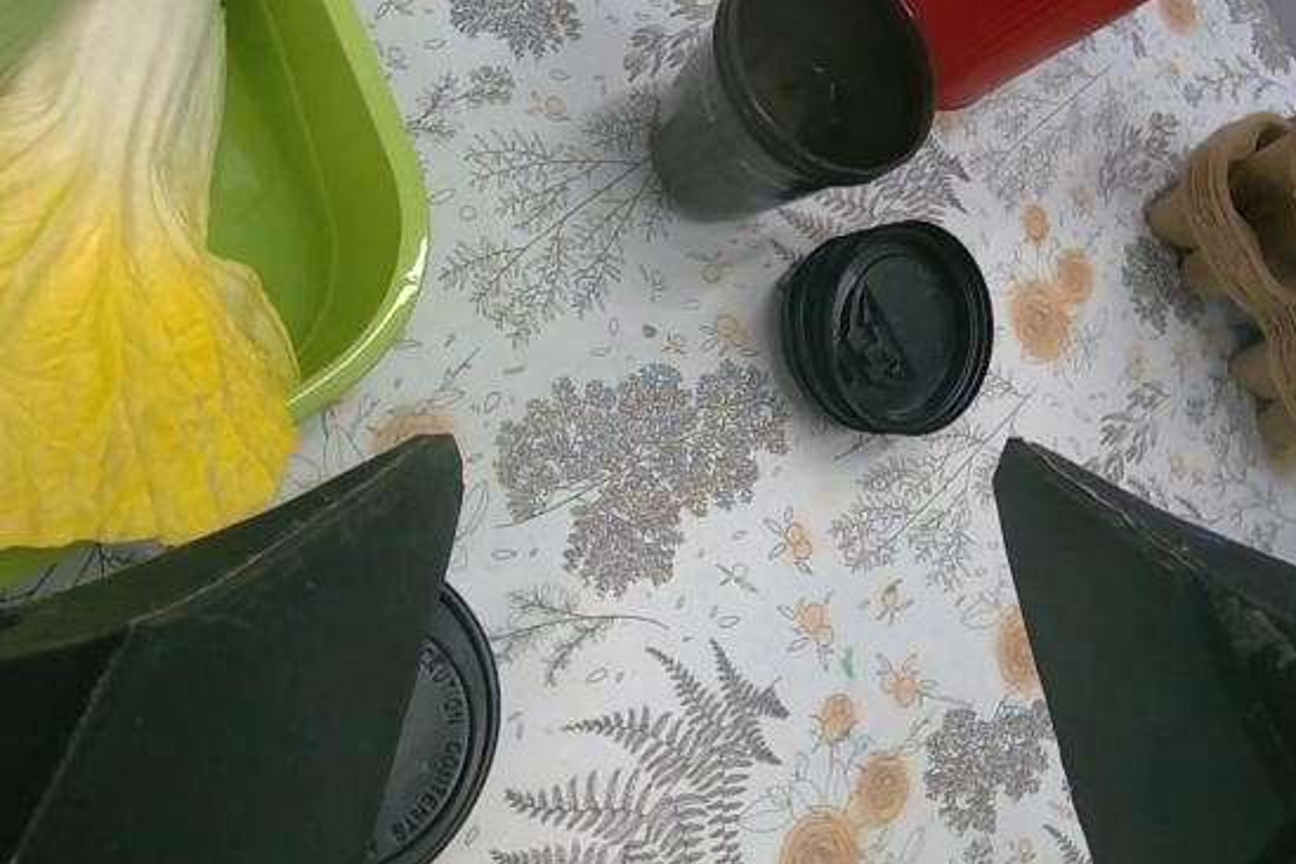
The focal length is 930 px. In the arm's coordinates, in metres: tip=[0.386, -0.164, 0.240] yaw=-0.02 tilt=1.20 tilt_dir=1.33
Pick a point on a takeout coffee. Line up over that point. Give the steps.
Takeout coffee: at (440, 714)
Spot straight below the gripper: (436, 533)
Error right in the picture ≈ -0.015 m
Error up in the picture ≈ -0.050 m
Picture right, in the arm's axes = (cos(yaw), sin(yaw)) = (cos(-0.02), sin(-0.02)) = (1.000, -0.020)
Picture up, in the arm's axes = (-sin(yaw), cos(yaw)) = (0.020, 1.000)
Move = error right * picture right + error up * picture up = -0.015 * (1.000, -0.020) + (-0.050) * (0.020, 1.000) = (-0.016, -0.050) m
Target = tip + move = (0.386, -0.164) + (-0.016, -0.050) = (0.370, -0.214) m
Distance to move = sqrt((-0.016)^2 + (-0.050)^2) = 0.052 m
Already lined up (within 0.02 m)? 0.052 >= 0.02, so no
